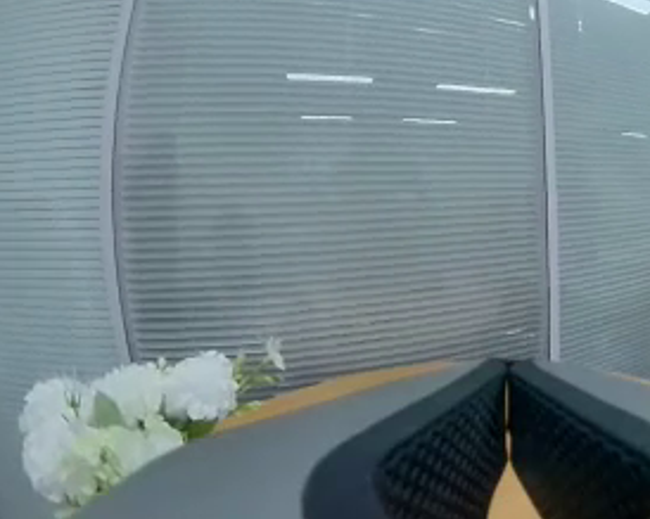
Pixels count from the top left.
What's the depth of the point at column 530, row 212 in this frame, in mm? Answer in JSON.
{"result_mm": 842}
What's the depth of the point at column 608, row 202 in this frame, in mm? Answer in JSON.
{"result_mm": 824}
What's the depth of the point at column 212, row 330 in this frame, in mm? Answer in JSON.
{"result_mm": 915}
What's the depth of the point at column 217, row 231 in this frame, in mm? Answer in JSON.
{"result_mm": 877}
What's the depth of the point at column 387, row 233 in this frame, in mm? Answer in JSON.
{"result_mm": 865}
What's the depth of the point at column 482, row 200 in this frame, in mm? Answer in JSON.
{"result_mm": 843}
